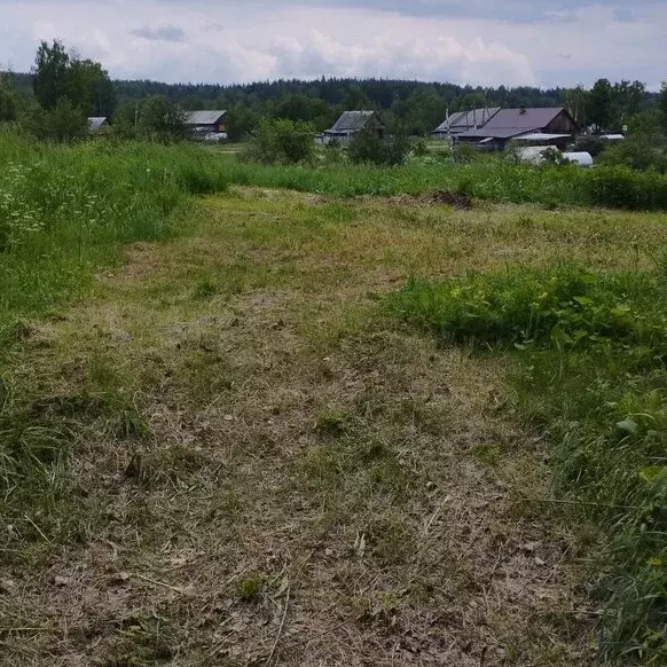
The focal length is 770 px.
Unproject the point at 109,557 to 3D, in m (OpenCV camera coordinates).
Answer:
(-0.70, 0.69, 2.39)

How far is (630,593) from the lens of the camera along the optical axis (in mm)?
2166

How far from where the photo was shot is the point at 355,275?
220 inches

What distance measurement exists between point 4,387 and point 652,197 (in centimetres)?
984

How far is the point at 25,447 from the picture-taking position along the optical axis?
9.17 ft

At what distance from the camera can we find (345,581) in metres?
2.32

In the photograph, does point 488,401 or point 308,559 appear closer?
point 308,559

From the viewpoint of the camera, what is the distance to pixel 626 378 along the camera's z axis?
336 centimetres

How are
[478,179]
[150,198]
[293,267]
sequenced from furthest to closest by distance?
[478,179] > [150,198] > [293,267]

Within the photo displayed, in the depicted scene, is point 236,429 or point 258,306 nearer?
point 236,429

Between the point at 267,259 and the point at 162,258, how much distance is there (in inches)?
32.8

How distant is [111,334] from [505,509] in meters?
2.31

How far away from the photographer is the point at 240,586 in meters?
2.27

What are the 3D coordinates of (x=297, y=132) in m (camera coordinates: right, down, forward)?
(-0.98, -5.47, 20.54)

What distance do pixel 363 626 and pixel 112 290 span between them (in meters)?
3.36

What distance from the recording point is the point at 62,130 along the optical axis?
30015 millimetres

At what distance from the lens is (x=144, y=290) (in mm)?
4976

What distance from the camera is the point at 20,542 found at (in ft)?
7.93

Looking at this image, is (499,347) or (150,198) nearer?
(499,347)

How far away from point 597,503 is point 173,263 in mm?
4005

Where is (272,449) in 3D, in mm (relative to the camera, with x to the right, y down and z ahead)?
(-242, 456, 3035)

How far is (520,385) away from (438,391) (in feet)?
1.20

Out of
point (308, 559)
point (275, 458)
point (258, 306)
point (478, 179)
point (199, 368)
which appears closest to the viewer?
point (308, 559)
